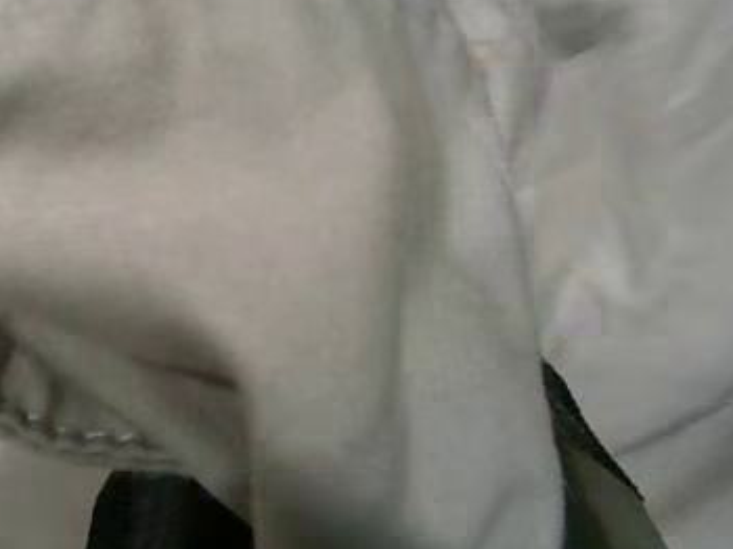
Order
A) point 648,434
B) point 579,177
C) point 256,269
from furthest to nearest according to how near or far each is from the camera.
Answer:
point 579,177 → point 648,434 → point 256,269

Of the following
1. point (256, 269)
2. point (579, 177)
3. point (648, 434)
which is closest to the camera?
point (256, 269)

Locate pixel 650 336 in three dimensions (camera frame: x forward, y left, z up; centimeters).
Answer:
(22.5, -7.1, -1.5)

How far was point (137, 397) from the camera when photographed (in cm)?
6.1

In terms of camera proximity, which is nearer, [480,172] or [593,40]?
[480,172]

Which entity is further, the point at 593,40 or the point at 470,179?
the point at 593,40

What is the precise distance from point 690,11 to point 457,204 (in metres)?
0.27

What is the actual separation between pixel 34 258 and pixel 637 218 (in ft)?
0.70

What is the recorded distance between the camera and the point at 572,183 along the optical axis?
0.25m

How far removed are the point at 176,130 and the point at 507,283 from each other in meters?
0.03

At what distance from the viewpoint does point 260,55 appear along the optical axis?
0.06 metres

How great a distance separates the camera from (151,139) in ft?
0.20

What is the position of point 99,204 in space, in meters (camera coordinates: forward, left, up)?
(0.059, 0.019, 0.005)

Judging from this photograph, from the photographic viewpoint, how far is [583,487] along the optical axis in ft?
0.21

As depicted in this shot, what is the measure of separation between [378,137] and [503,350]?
0.02 metres

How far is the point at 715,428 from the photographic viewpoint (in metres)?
0.21

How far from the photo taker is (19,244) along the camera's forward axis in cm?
5.8

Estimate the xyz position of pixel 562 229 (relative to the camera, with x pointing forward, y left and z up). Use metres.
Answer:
(0.242, -0.054, 0.013)

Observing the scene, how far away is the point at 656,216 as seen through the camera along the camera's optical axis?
0.25 meters

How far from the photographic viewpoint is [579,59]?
0.28 meters

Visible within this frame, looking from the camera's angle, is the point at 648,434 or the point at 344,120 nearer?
the point at 344,120

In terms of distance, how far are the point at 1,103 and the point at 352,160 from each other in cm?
2.6
